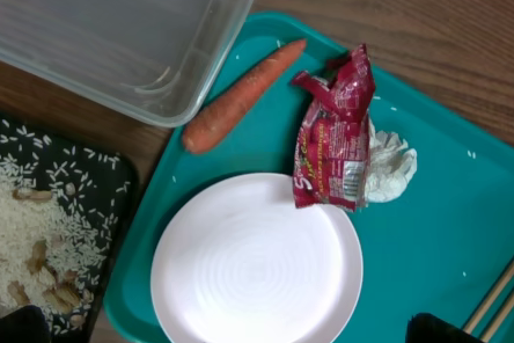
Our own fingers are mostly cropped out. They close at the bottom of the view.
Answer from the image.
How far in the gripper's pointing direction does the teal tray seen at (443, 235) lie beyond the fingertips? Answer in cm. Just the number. 24.4
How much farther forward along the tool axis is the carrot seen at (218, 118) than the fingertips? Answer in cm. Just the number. 21.8
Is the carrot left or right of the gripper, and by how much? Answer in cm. left by 0.7
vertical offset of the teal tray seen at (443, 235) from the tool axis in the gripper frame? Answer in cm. down by 12.7
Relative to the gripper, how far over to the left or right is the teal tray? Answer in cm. right by 21.4
